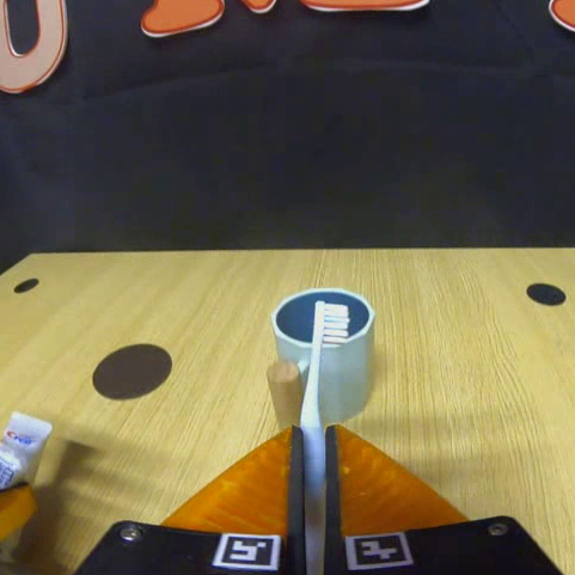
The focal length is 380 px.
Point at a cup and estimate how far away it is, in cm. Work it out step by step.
Position in the image: (349, 358)
Opposite edges: (279, 356), (371, 356)
Size in pixels = 371 − 279 = 92 px
Actual size ≈ 6.3 cm
Distance = focal length × actual size ÷ size in pixels = 380 × 6.3 ÷ 92 = 26.0 cm
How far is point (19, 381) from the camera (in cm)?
32.8
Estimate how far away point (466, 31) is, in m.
0.322
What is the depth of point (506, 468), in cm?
21.3
